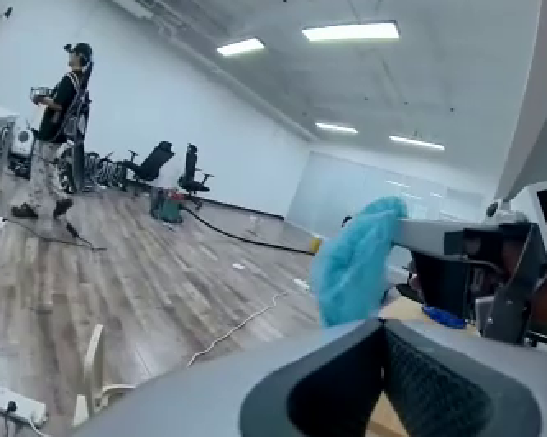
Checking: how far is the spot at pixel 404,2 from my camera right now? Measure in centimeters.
212.2 centimeters.
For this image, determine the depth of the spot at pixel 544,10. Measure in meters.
0.397 meters.
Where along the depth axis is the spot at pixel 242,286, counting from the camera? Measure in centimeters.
256.9 centimeters.
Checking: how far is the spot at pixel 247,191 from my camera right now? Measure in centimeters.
678.7 centimeters.
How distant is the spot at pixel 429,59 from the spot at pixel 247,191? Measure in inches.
205.8 inches.
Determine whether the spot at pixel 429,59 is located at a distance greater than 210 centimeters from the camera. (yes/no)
Yes.
